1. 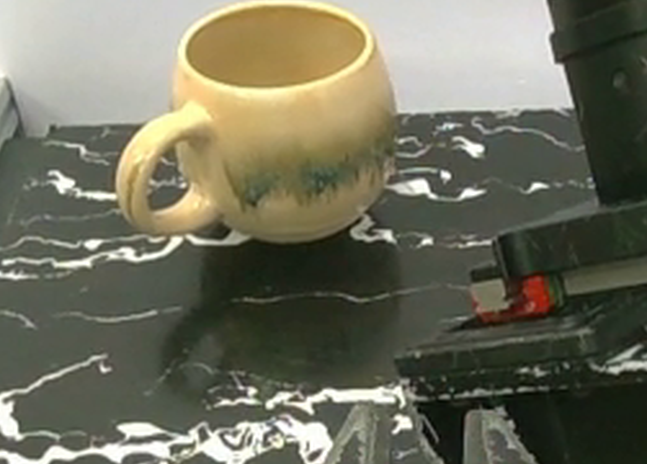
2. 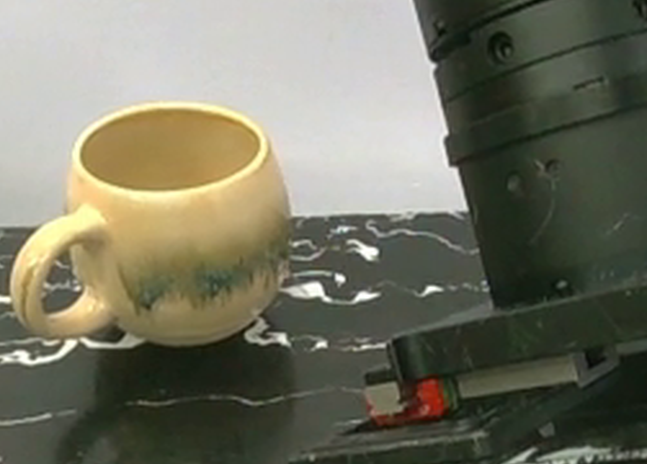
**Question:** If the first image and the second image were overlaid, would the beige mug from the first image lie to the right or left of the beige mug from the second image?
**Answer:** Right.

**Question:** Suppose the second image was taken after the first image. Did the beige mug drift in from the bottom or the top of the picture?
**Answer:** The top.

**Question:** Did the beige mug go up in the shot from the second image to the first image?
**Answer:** Yes.

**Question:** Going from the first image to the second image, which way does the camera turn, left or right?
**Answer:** Right.

